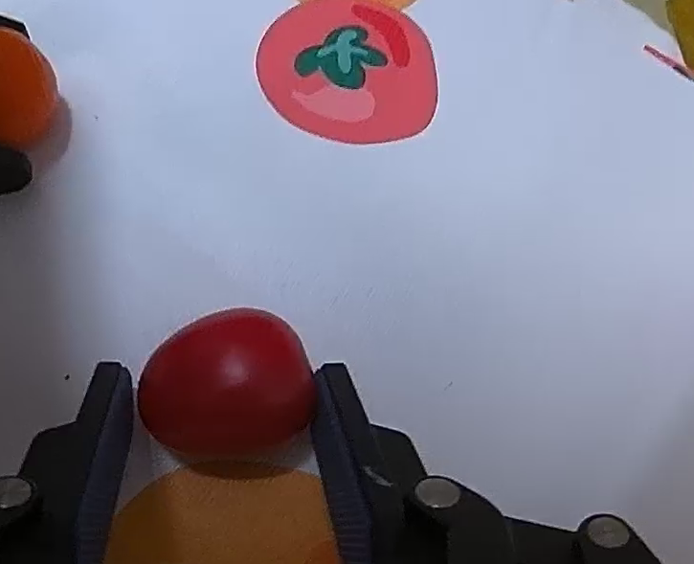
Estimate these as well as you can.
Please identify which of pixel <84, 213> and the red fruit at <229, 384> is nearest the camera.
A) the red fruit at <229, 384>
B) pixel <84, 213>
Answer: A
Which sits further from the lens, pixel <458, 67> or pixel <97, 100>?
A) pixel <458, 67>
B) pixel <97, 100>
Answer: A
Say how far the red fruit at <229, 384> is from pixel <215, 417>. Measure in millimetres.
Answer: 7 mm
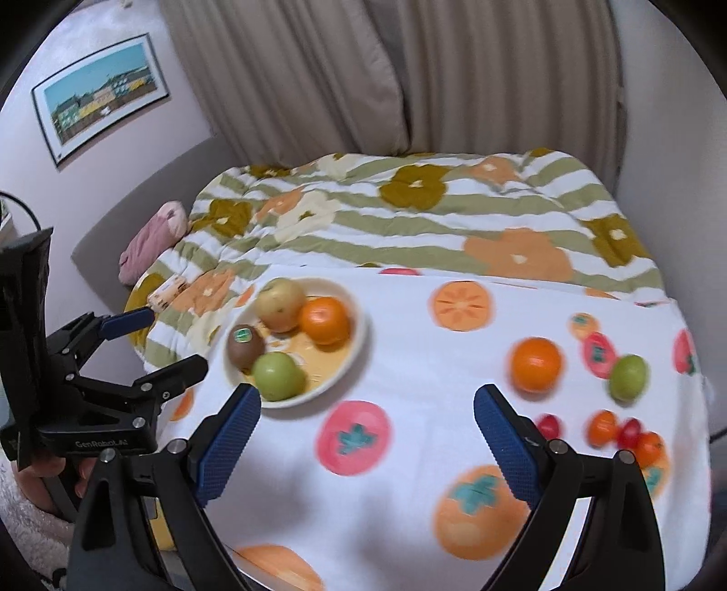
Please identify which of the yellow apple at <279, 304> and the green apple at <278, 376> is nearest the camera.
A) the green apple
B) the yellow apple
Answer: A
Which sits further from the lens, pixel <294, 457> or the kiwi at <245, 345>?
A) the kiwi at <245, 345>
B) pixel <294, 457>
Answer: A
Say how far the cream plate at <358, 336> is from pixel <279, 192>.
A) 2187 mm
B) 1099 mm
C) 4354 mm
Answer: B
